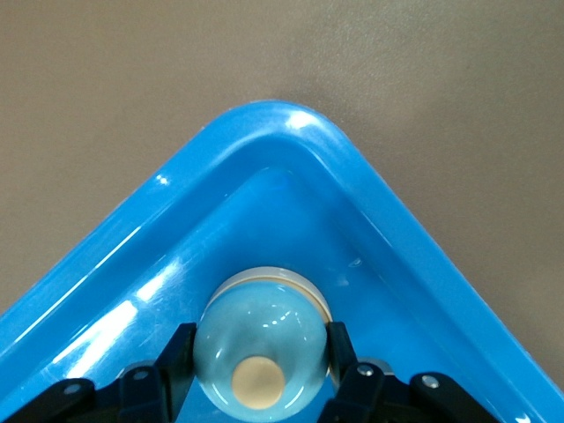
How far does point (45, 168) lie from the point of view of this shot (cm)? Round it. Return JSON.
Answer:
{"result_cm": 16}
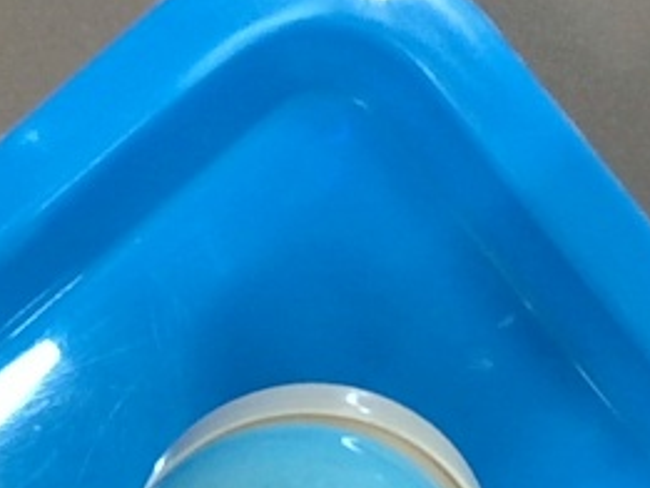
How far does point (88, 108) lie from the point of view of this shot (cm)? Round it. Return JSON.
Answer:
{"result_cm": 16}
